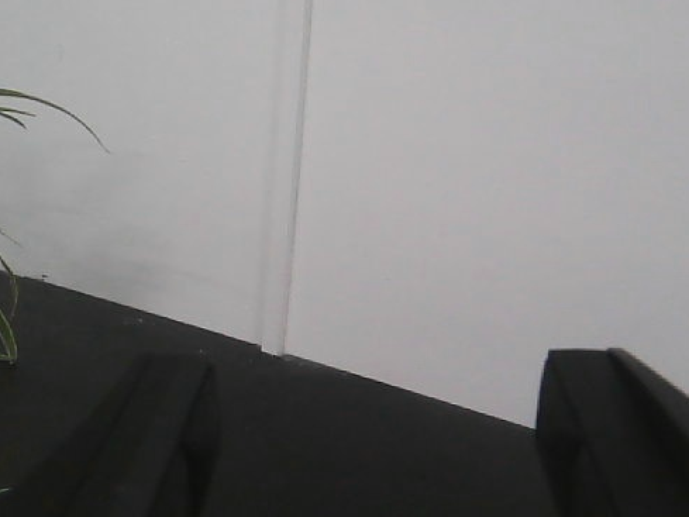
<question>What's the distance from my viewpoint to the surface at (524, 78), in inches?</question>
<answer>26.7in</answer>
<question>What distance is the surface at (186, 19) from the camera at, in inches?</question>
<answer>33.3in</answer>
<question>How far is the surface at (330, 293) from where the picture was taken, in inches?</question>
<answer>32.8in</answer>
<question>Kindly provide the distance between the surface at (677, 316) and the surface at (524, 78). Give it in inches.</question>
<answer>10.8in</answer>
